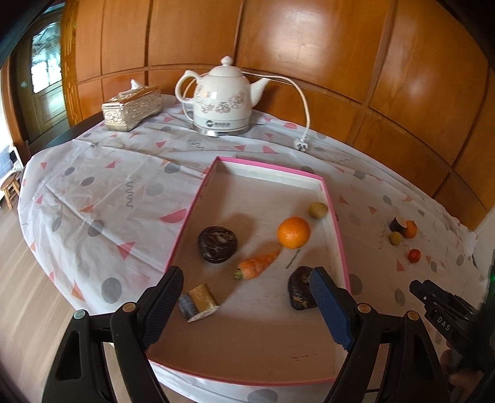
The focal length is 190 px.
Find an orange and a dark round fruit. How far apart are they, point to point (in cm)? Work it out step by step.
Orange: pixel (293, 234), depth: about 21.0 cm
Dark round fruit: pixel (217, 242), depth: about 19.8 cm
Gap across the image: about 8.4 cm
Depth gap = 21.0 - 19.8 = 1.2 cm
Total distance = sqrt(gap across the image^2 + depth gap^2) = sqrt(8.4^2 + 1.2^2) = 8.5 cm
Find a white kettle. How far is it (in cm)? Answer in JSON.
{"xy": [224, 99], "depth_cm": 36.2}
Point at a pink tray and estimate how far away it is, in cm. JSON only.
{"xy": [256, 340], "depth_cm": 15.5}
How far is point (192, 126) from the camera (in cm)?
44.5
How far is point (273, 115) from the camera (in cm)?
50.0
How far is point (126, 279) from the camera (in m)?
0.18
